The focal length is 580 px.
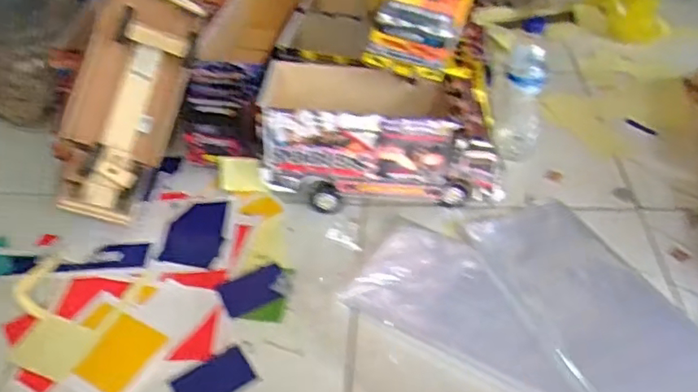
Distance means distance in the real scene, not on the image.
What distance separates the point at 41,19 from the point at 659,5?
3.939ft

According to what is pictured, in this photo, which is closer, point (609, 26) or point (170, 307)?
point (170, 307)

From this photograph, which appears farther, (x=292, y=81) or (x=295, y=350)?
(x=292, y=81)

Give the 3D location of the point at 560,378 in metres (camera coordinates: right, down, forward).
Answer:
(0.231, 0.199, 0.631)

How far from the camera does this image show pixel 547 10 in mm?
1327

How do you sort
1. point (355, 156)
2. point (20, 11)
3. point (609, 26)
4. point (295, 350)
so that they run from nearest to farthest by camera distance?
point (295, 350), point (355, 156), point (20, 11), point (609, 26)

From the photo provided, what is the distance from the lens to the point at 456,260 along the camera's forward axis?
2.516 ft

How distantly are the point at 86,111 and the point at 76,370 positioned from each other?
0.34 m

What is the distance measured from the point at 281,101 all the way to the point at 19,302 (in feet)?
1.47

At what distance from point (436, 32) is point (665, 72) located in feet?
1.97

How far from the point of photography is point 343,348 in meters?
0.68

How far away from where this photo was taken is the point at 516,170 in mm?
894

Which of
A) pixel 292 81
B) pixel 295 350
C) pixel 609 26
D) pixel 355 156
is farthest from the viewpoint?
pixel 609 26

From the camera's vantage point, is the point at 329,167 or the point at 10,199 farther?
the point at 10,199

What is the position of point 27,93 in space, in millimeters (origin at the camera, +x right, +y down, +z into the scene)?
(-571, -181, 1025)

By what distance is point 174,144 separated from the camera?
934 millimetres

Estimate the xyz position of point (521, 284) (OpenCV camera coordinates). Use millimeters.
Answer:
(217, 111, 729)

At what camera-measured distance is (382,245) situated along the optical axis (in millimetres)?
787

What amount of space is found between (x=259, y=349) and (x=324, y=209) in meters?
0.23

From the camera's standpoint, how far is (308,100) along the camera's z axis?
34.62 inches

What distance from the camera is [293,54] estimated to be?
85.3 cm

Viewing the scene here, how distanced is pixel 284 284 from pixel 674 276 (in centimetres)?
50.7

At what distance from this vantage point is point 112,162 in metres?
0.79
